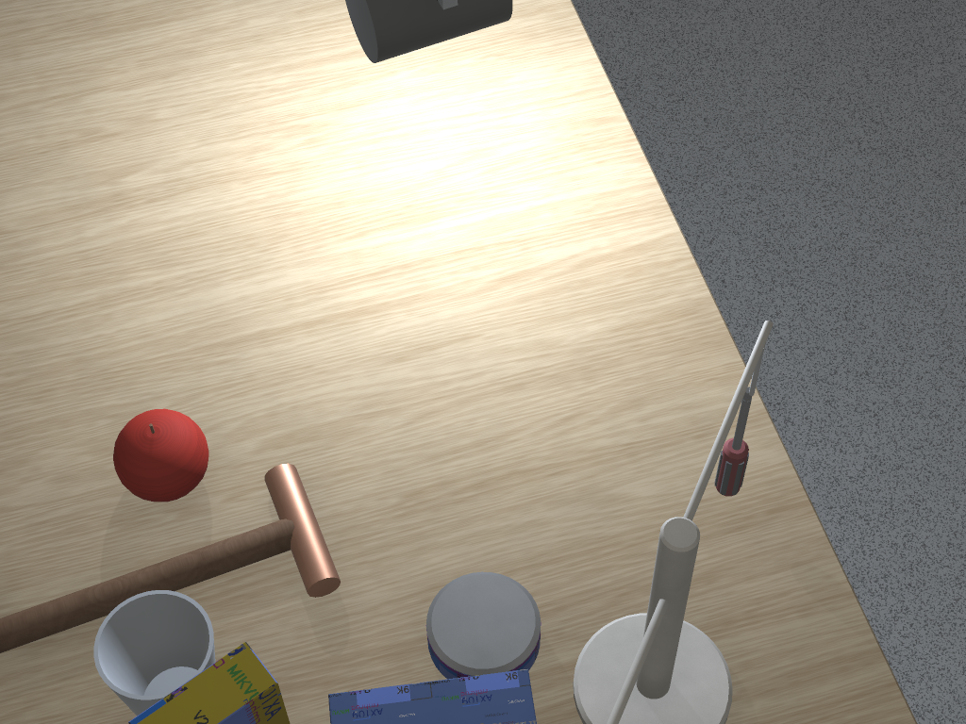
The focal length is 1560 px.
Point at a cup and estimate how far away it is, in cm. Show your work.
Position in the image: (153, 647)
Opposite edges: (102, 678), (203, 608)
Apparent span = sqrt((203 - 102)**2 + (678 - 608)**2) = 123 px
Actual span ~ 8.2 cm
Distance = focal length * actual span / apparent span = 1560 * 8.2 / 123 = 104.0 cm
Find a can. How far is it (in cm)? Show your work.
Position in the image: (483, 626)
Opposite edges: (426, 629), (540, 617)
Apparent span = sqrt((540 - 426)**2 + (629 - 617)**2) = 115 px
Actual span ~ 8.4 cm
Distance = focal length * actual span / apparent span = 1560 * 8.4 / 115 = 113.9 cm
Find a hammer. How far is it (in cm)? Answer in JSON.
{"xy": [194, 567], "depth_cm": 119.2}
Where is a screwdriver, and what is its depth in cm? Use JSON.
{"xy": [734, 455], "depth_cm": 116.2}
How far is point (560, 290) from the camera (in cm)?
137.2
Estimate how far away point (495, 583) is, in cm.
116.8
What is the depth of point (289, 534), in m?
1.208
